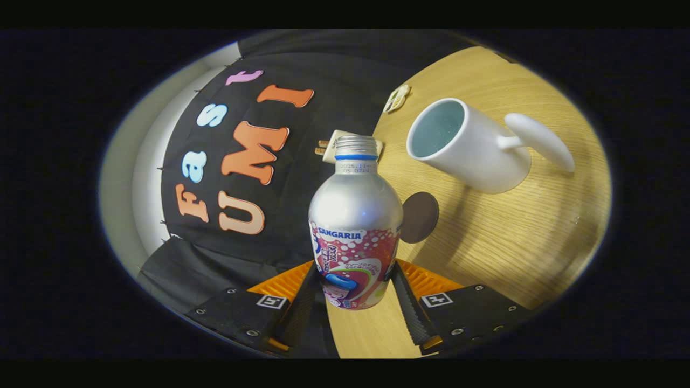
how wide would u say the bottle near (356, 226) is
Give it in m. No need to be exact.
about 0.06 meters
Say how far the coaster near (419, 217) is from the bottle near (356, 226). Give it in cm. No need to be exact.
about 14 centimeters
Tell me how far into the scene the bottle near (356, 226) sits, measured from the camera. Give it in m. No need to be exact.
about 0.09 meters
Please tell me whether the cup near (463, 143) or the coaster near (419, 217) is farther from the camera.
the coaster
